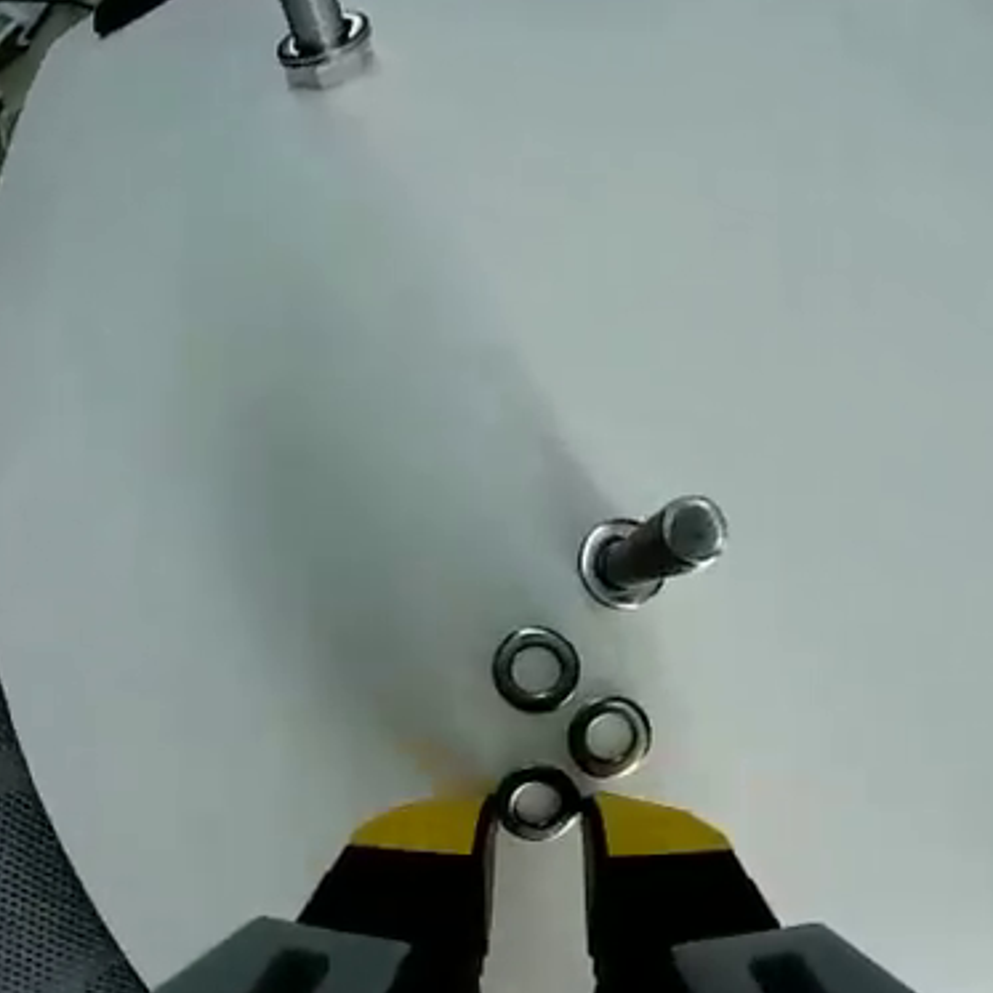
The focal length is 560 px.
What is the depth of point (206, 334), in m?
0.137
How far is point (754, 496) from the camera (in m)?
0.129
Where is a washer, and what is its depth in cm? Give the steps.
Position in the image: (547, 696)
Opposite edges: (493, 669), (579, 669)
Size in the image = 579 - 493 = 86 px
True size ≈ 1.9 cm
Distance from the camera = focal length * true size / size in the image = 560 * 1.9 / 86 = 12.4 cm
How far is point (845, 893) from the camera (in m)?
0.118
